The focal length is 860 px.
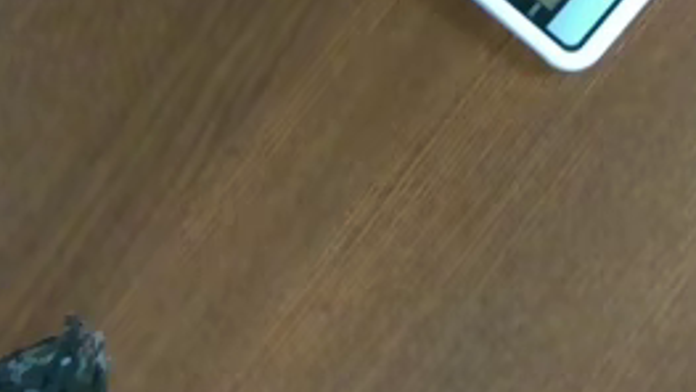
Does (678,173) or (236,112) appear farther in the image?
(236,112)

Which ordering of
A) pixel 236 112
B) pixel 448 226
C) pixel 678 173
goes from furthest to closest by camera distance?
pixel 236 112 > pixel 448 226 > pixel 678 173

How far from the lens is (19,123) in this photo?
0.36 metres

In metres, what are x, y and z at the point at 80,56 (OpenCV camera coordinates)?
(-0.102, -0.055, 0.358)

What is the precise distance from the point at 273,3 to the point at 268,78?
0.095 feet

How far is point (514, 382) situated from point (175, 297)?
129mm

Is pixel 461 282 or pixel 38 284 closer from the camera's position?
pixel 461 282

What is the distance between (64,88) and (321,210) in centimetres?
11.4

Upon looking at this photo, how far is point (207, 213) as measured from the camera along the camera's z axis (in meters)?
0.34

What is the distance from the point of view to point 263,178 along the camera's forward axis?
337 mm

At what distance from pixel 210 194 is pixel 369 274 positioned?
68 millimetres

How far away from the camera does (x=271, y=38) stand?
33.8cm

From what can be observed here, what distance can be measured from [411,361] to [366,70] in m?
0.11

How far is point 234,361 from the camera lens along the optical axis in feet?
1.11

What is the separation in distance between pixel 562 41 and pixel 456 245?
0.274ft

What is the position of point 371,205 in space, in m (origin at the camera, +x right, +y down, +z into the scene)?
(0.010, 0.003, 0.326)

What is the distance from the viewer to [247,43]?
0.34 m

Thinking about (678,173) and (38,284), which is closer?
(678,173)

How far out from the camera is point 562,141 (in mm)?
308

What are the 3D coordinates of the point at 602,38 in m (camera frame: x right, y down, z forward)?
(0.089, -0.055, 0.290)

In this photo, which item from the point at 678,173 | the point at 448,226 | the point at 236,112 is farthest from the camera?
the point at 236,112

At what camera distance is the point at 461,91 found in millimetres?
318

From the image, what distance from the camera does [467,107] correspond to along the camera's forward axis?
1.041ft
